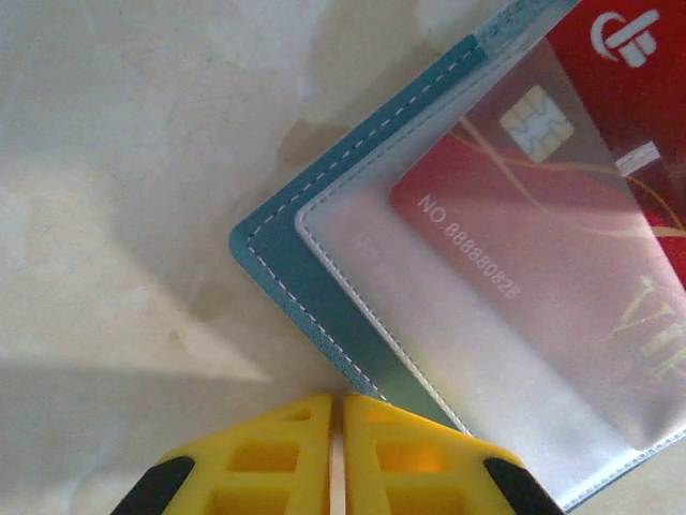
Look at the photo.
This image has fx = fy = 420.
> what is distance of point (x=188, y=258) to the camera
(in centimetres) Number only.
8.3
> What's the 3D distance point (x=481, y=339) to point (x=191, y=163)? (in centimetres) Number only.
6.7
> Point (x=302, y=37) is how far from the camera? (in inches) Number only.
3.0
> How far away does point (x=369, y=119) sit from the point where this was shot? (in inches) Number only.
3.0
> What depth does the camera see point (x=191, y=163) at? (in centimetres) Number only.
8.0
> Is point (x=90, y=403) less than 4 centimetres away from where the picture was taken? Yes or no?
No.
